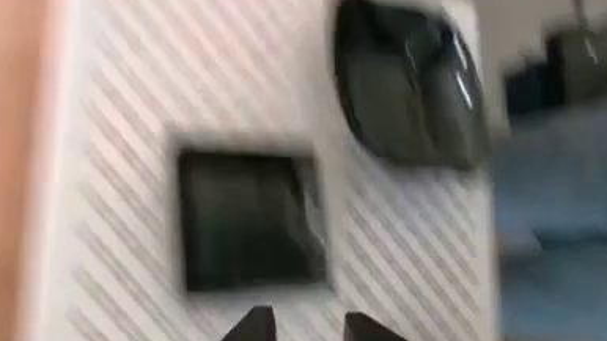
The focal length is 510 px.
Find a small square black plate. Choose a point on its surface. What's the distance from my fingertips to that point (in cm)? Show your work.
Where the fingertips would meet: at (317, 332), depth ≈ 11.0 cm
Small square black plate: at (253, 225), depth ≈ 21.4 cm
Forward = object depth - fingertip depth = 21.4 - 11.0 = 10.4 cm
Right of the fingertips ≈ -1.7 cm
Down from the fingertips ≈ -2.7 cm
Distance = √(forward² + right² + down²) = √(10.4² + (-1.7)² + (-2.7)²) = 10.9 cm
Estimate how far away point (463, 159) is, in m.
0.24
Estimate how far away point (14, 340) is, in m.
0.31
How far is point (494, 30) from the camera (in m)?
1.81
